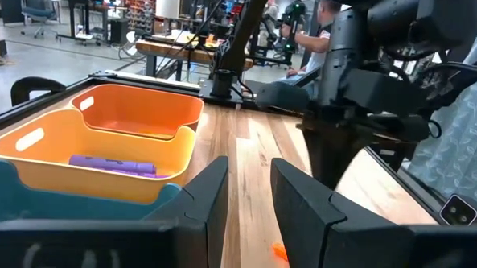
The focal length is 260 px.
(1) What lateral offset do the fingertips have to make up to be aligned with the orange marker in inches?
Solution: right 1.7 in
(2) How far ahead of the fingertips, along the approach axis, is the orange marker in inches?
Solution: about 5.7 in
